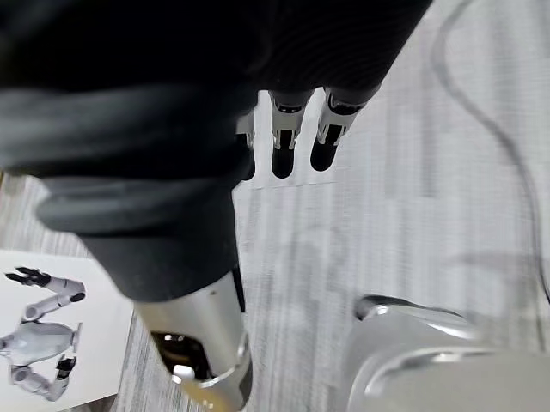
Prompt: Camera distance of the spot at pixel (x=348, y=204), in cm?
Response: Estimated at 57.1 cm.

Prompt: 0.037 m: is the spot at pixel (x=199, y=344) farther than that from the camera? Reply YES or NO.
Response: YES

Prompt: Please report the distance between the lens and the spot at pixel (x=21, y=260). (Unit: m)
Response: The camera is 0.645 m from the spot at pixel (x=21, y=260).

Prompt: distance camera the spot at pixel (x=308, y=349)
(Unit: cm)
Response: It's roughly 55.8 cm from the lens.

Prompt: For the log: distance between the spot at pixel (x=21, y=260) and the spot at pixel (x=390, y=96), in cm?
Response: My estimate is 96.7 cm.

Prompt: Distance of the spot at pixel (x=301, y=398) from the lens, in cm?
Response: Estimated at 54.7 cm.

